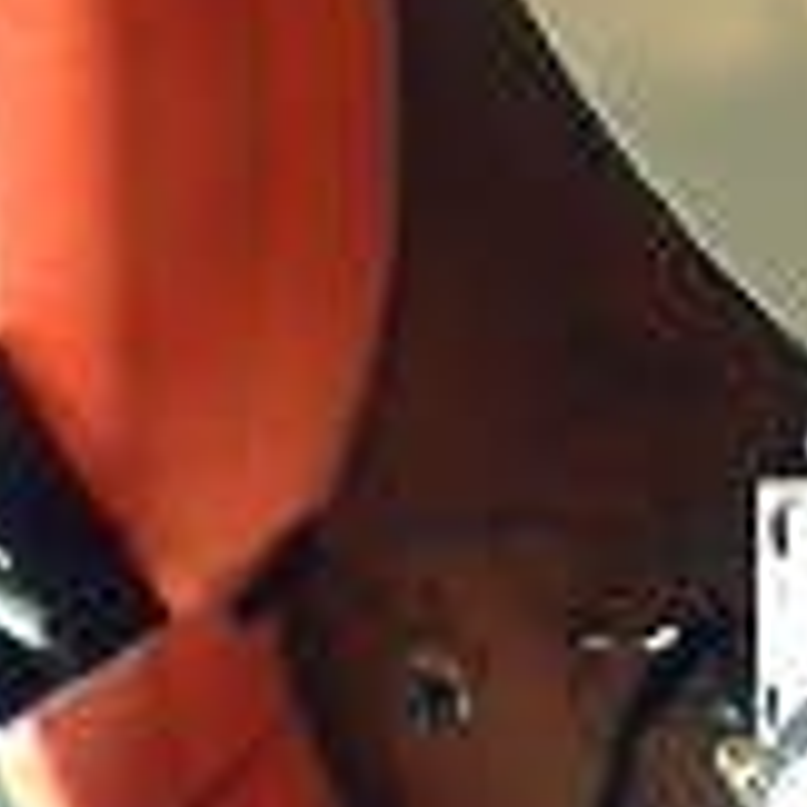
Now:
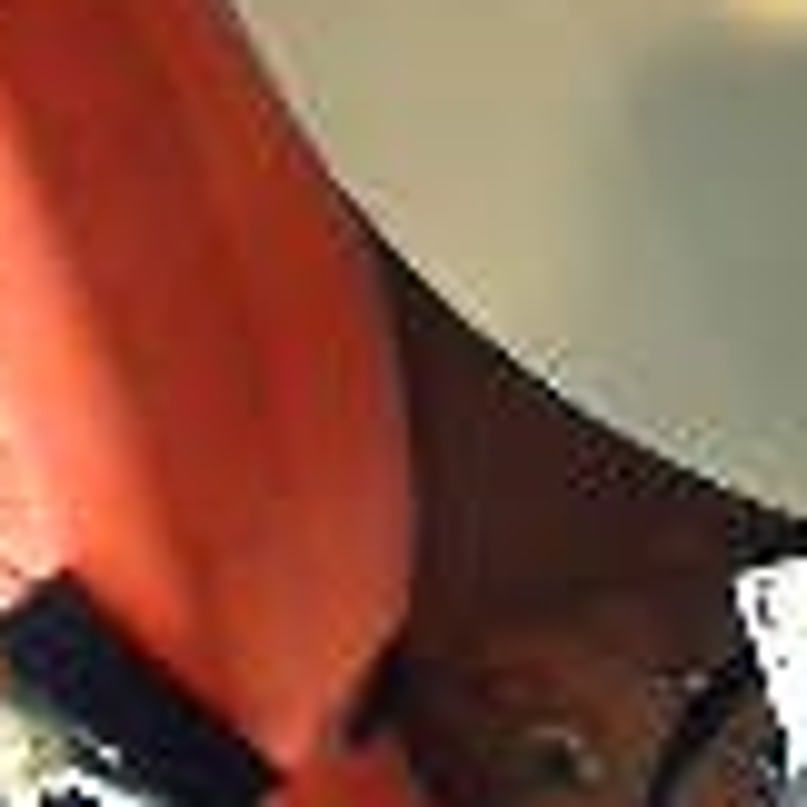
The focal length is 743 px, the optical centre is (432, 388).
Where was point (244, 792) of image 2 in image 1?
[118, 628]
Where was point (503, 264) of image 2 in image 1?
[634, 40]
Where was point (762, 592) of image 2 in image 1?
[783, 510]
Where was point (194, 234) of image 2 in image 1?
[235, 21]
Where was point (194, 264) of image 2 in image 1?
[227, 50]
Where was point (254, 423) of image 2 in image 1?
[239, 237]
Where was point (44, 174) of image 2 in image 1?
out of view
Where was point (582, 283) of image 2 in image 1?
[717, 83]
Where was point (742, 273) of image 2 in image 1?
out of view
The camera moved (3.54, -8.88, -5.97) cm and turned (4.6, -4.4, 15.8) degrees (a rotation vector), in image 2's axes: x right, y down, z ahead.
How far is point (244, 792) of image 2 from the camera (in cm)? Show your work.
In image 1: (118, 628)
Lens distortion: too large to triangulate
Depth by eye ≈ 74.6 cm
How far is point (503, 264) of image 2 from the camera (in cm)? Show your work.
In image 1: (634, 40)
Lens distortion: too large to triangulate
Depth by eye ≈ 37.2 cm
